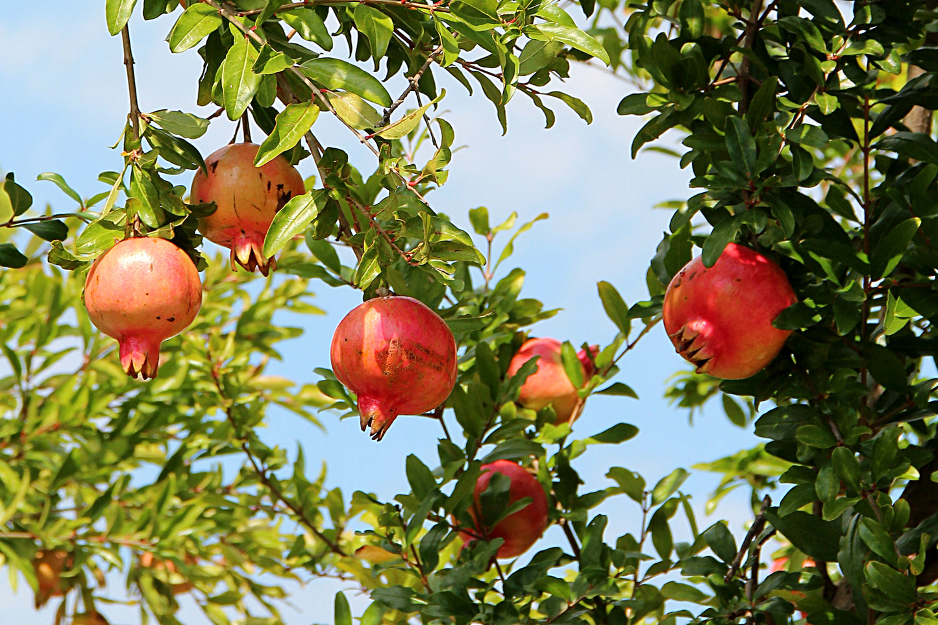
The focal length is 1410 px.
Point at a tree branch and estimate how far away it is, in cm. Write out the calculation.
Position in the image: (130, 82)
Opposite edges: (124, 24), (137, 138)
Size in the image = sqrt((137 - 124)^2 + (138 - 24)^2) = 115 px
Real size ≈ 8.2 cm
Distance from the camera = focal length * real size / size in the image = 1410 * 8.2 / 115 = 100.5 cm
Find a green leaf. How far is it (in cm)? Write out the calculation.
Position in the image: (347, 79)
Opposite edges: (304, 63), (390, 97)
Size in the image = sqrt((390 - 304)^2 + (97 - 63)^2) = 92 px
Real size ≈ 6.1 cm
Distance from the camera = focal length * real size / size in the image = 1410 * 6.1 / 92 = 93.5 cm
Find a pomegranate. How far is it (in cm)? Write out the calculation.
Position in the image: (143, 298)
Opposite edges: (133, 376), (150, 237)
Size in the image = sqrt((150 - 133)^2 + (376 - 237)^2) = 140 px
Real size ≈ 9.6 cm
Distance from the camera = focal length * real size / size in the image = 1410 * 9.6 / 140 = 96.7 cm
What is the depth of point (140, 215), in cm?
99.3
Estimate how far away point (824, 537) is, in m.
1.208
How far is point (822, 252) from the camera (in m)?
1.153
